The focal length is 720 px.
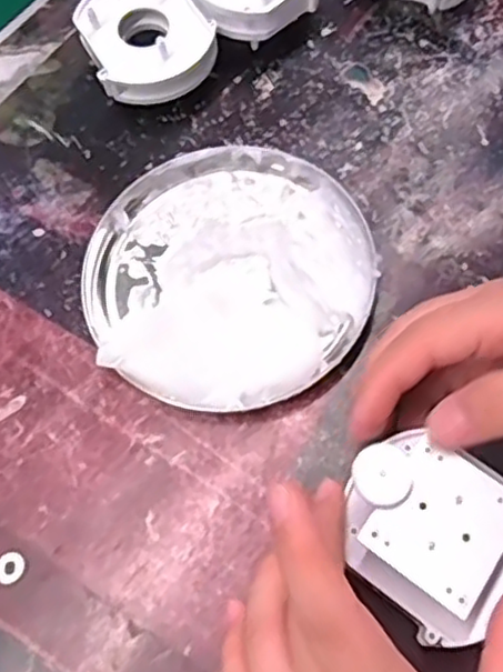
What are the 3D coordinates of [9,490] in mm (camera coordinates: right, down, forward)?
(-95, 59, 309)

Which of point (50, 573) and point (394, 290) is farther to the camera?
point (394, 290)

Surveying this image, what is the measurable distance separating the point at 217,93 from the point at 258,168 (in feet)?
0.187

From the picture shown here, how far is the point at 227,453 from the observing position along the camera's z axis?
1.009 feet

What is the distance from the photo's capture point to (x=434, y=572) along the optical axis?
24.4 cm

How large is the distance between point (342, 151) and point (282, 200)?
0.043 meters

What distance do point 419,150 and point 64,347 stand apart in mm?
196

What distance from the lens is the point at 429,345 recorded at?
251 mm

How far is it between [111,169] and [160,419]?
0.132m

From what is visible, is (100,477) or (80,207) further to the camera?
(80,207)

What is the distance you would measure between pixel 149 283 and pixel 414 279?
0.123 metres

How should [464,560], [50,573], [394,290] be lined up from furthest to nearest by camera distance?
[394,290], [50,573], [464,560]

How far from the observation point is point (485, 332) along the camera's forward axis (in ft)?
0.814

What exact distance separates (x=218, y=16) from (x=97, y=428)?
0.211 m

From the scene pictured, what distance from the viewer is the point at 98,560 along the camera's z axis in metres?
0.297

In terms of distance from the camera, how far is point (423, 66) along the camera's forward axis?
0.372 metres

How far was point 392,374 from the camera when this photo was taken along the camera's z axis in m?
0.255

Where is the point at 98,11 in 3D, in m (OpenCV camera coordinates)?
(-0.079, -0.166, 0.357)

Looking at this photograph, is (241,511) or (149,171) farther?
(149,171)

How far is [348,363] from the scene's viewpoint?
315 millimetres

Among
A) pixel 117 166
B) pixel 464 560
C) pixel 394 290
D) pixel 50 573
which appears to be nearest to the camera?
pixel 464 560

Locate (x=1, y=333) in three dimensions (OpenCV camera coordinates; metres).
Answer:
(-0.110, -0.003, 0.335)

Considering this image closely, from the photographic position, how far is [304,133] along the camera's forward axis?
14.32 inches
